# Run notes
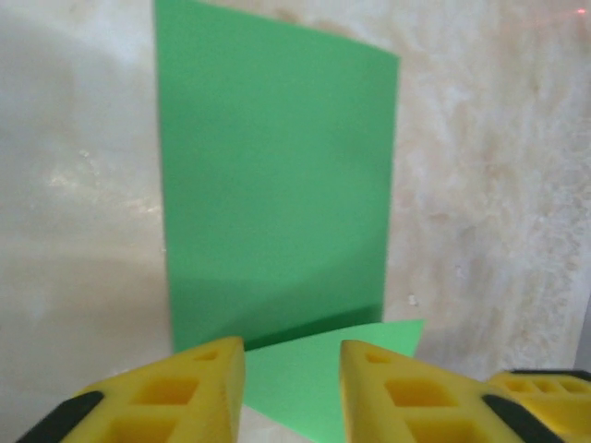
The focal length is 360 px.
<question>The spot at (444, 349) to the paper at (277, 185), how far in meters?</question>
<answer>My estimate is 0.171 meters.</answer>
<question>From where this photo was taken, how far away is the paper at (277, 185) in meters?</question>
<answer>I'd say 0.122 meters.</answer>
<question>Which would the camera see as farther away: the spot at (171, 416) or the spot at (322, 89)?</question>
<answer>I'd go with the spot at (322, 89).</answer>
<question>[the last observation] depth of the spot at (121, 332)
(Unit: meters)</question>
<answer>I'd estimate 0.096 meters.</answer>
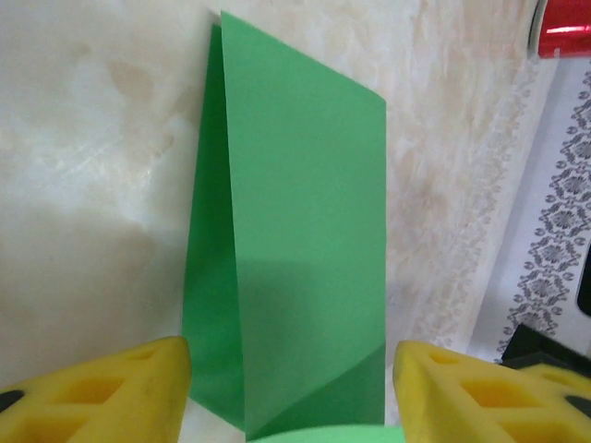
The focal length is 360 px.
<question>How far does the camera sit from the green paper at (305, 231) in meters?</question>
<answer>Close to 0.111 meters.</answer>
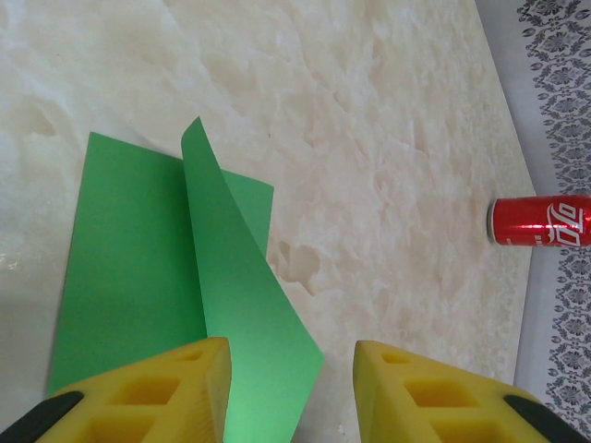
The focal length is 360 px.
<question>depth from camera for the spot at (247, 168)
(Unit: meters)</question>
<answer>About 0.194 meters from the camera.</answer>
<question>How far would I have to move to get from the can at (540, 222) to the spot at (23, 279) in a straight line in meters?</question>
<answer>Best guess: 0.517 meters.</answer>
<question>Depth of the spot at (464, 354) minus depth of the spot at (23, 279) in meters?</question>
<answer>It's 0.314 meters farther away.</answer>
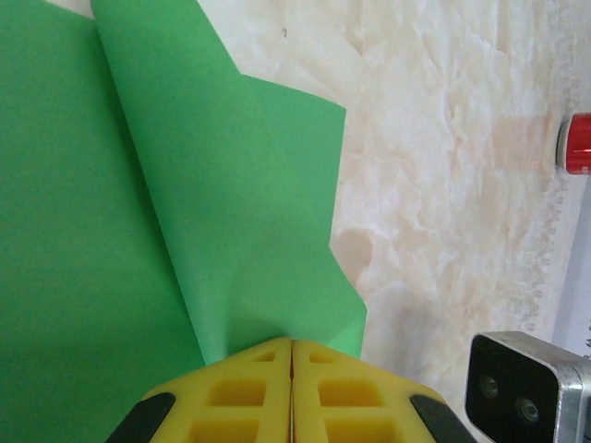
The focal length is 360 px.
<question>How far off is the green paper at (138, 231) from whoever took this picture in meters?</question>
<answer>Depth: 0.080 meters.</answer>
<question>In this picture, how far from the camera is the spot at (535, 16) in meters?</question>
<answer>Roughly 0.269 meters from the viewpoint.</answer>
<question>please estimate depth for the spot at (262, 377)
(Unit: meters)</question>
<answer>Close to 0.071 meters.</answer>
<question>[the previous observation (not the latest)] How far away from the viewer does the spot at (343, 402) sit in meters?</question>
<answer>That's 0.258 meters.</answer>
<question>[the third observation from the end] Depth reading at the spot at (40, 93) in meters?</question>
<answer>It's roughly 0.065 meters from the lens.</answer>
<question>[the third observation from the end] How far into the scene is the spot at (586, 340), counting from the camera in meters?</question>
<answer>Maybe 0.563 meters.</answer>
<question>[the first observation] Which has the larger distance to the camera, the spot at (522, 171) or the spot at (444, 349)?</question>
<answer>The spot at (522, 171) lies farther out.</answer>
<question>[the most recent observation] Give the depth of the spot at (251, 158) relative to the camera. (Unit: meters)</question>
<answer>That's 0.079 meters.</answer>
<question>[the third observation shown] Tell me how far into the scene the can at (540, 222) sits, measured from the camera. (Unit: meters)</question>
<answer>0.446 meters from the camera.</answer>
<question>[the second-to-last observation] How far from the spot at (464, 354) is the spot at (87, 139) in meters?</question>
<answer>roughly 0.459 meters</answer>
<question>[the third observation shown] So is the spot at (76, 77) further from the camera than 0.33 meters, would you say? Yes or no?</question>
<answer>no</answer>
